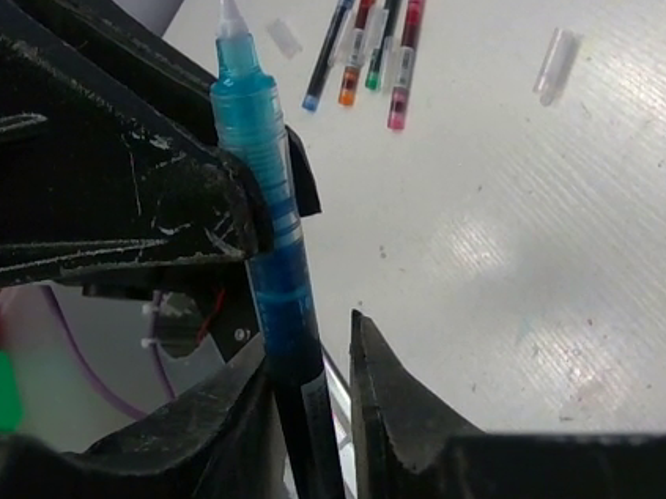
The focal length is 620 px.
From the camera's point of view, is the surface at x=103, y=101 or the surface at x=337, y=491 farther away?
The surface at x=337, y=491
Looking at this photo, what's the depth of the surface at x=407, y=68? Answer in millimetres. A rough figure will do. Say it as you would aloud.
Four hundred forty-two millimetres
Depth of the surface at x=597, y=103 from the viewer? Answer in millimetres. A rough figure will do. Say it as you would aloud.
Three hundred fifty-four millimetres
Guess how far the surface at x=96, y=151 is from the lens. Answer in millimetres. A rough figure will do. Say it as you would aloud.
Ninety millimetres
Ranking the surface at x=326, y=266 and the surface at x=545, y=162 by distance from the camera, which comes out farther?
The surface at x=326, y=266
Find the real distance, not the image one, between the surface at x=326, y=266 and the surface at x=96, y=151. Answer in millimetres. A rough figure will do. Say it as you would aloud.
Three hundred eighty-four millimetres
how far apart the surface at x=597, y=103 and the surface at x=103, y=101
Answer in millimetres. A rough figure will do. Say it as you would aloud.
Three hundred thirty-two millimetres
